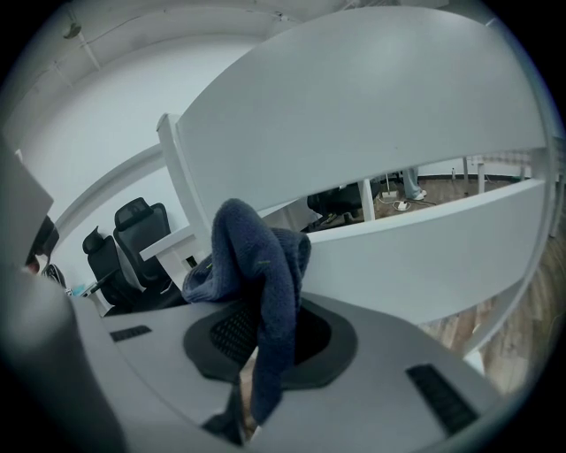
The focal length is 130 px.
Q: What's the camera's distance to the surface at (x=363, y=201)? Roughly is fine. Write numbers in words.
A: sixty-eight centimetres
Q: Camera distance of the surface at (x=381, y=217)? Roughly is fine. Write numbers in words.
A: one hundred twenty-eight centimetres
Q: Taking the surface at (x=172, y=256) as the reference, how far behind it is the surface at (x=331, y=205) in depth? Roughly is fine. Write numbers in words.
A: seventy-one centimetres
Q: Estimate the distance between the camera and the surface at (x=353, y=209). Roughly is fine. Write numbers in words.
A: eighty-six centimetres
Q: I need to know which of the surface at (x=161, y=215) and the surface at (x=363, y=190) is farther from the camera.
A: the surface at (x=161, y=215)
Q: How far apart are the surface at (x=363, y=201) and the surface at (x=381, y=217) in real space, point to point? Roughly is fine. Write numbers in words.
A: ninety centimetres
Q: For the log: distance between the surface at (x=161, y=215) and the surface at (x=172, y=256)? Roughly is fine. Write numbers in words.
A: ninety-six centimetres
